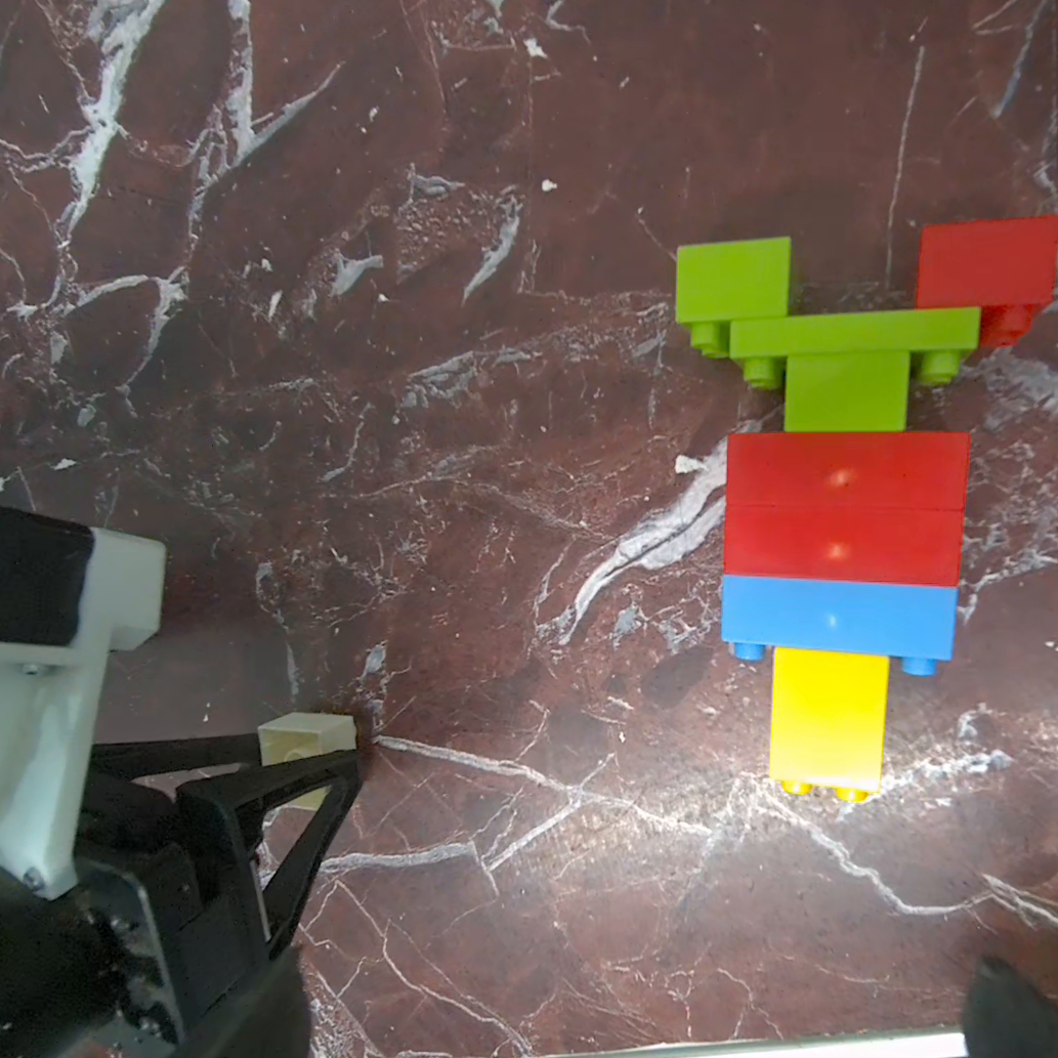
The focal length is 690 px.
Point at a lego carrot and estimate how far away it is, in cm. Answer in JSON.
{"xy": [841, 529], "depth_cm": 19.3}
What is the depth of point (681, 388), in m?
0.23
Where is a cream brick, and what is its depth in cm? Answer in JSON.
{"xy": [302, 737], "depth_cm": 28.0}
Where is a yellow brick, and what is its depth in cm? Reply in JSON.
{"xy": [829, 720], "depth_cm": 20.2}
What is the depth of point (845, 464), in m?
0.19
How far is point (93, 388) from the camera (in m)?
0.32
